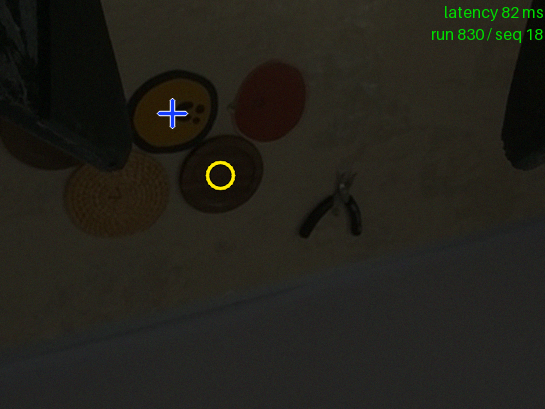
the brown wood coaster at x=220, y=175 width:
0.090 m
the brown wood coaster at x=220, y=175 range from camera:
0.674 m
